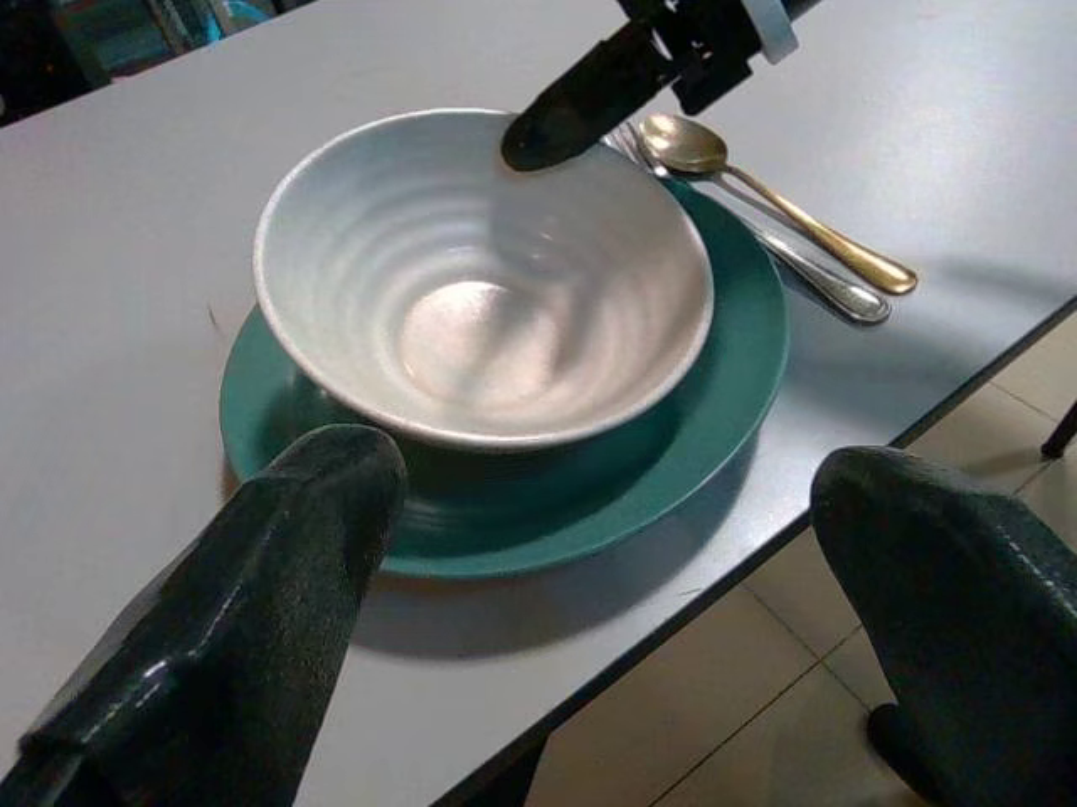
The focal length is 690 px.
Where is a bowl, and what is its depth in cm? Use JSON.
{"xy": [477, 303], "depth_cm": 29.2}
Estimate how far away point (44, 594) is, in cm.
25.1
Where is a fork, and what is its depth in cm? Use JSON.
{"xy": [859, 303], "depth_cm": 28.9}
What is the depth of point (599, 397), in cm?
25.2
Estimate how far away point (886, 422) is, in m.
0.253
